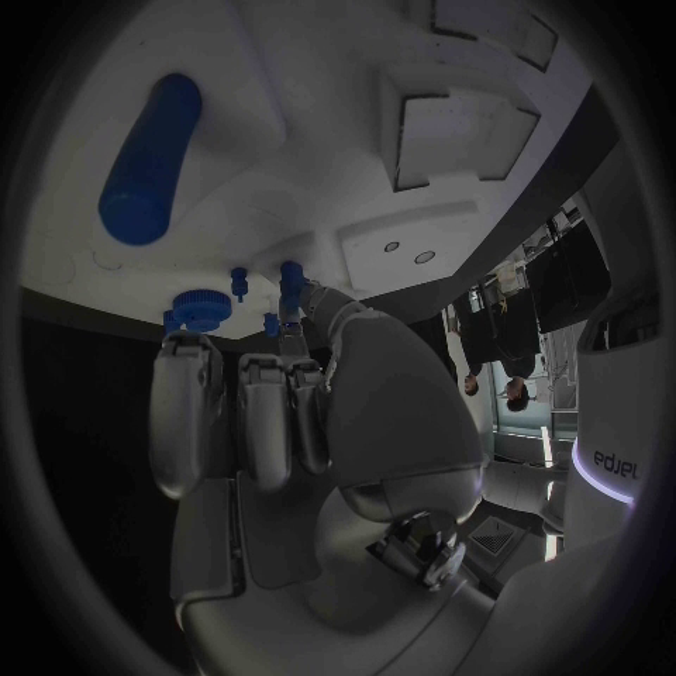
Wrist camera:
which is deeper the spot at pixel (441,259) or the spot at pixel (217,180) the spot at pixel (441,259)
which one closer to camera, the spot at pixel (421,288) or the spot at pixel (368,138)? the spot at pixel (368,138)
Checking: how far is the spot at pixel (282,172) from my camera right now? 0.077 m
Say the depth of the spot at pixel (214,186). 0.057 m
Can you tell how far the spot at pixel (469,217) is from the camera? 0.116 m
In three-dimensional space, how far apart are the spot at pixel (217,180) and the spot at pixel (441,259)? 0.215 m
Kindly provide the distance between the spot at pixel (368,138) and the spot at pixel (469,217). 0.103 m
